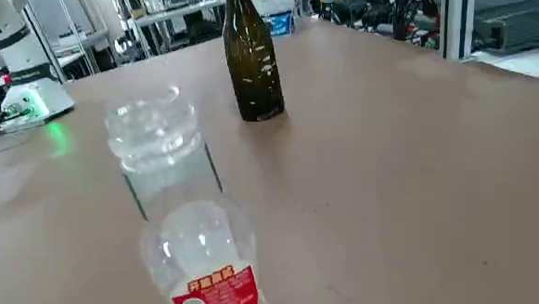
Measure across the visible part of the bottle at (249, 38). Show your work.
Real size: about 7.9 cm
Opposite edges: (224, 44), (270, 35)
Size in pixels = sqrt((270 - 224)^2 + (44 - 35)^2) = 47 px
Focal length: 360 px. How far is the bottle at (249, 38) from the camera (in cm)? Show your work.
Distance = focal length * real size / size in pixels = 360 * 7.9 / 47 = 60.5 cm
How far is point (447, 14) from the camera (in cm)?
63.7
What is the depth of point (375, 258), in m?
0.311
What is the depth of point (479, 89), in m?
0.550
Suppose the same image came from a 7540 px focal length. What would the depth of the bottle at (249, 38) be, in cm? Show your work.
Distance = focal length * real size / size in pixels = 7540 * 7.9 / 47 = 1267.4 cm
